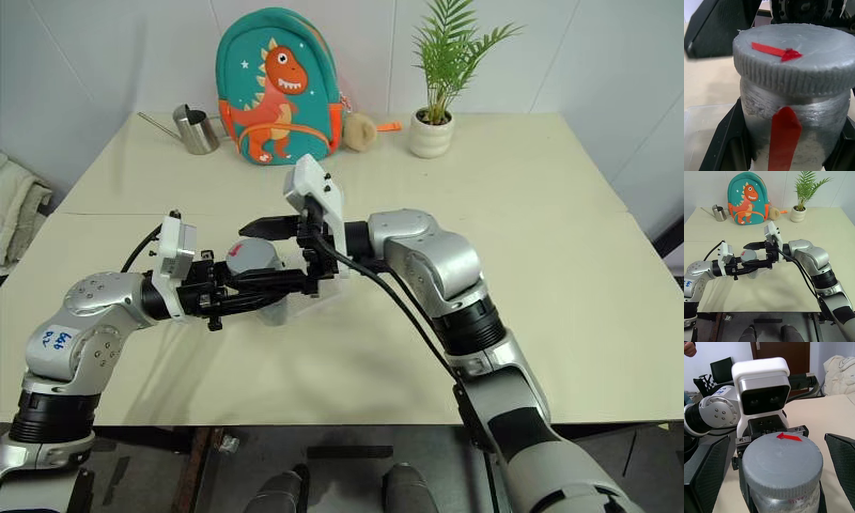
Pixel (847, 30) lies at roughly four inches from the camera.
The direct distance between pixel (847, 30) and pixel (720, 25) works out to four inches.
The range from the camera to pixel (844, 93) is two inches.
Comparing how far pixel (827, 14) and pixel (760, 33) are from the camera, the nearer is pixel (760, 33).
